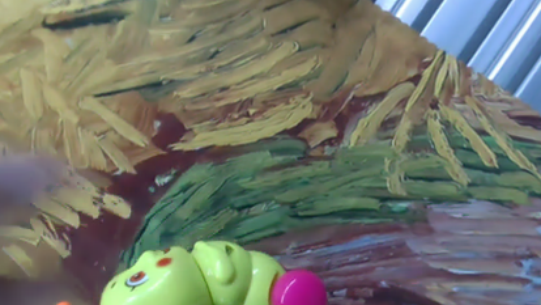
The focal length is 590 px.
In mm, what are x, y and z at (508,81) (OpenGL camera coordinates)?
(160, 47, -396)

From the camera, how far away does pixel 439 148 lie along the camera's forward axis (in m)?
0.394

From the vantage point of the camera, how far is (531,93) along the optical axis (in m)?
0.395

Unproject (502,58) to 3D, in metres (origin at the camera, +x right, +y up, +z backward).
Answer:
(0.155, 0.063, -0.398)

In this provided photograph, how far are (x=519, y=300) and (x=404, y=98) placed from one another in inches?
6.02

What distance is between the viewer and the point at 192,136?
0.404m

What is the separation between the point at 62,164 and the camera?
40.9 centimetres

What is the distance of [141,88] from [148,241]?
10.5 cm

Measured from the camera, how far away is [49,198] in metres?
0.408

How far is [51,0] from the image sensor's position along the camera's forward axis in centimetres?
41.7

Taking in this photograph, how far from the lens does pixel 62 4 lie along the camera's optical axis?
416 mm

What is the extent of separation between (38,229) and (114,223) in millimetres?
53

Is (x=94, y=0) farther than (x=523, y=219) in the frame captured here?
Yes

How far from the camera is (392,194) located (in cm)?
39.4

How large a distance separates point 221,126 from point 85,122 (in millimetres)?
94

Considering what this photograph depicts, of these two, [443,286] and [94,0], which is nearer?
[443,286]

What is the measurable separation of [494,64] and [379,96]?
79 millimetres

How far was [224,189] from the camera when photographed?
0.401 meters

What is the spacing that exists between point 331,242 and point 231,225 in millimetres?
68

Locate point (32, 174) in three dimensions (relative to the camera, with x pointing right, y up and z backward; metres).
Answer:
(-0.164, -0.015, -0.410)
